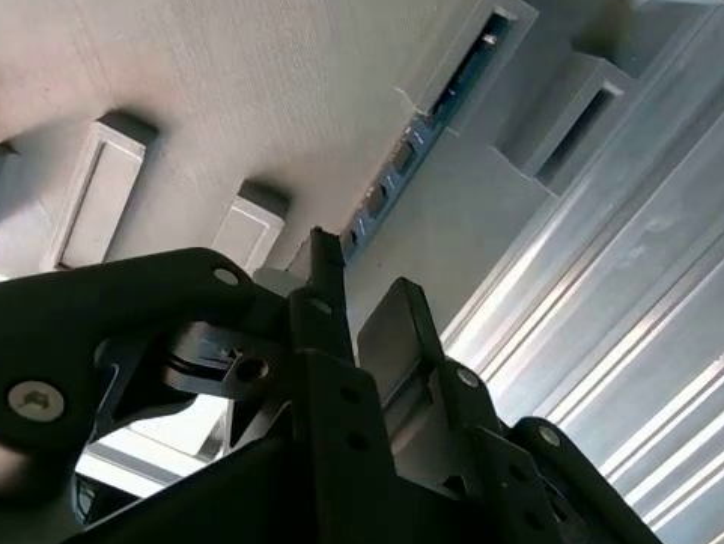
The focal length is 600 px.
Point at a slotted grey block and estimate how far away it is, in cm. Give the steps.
Location: (116, 146)
Endpoints: (71, 185), (125, 208)
Apparent span = √((125 - 71)² + (208 - 185)²) = 59 px
Physical span ≈ 1.7 cm
Distance = focal length × physical span / apparent span = 600 × 1.7 / 59 = 17.3 cm
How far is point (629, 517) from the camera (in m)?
0.107
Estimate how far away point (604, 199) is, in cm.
20.1
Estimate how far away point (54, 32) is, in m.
0.175
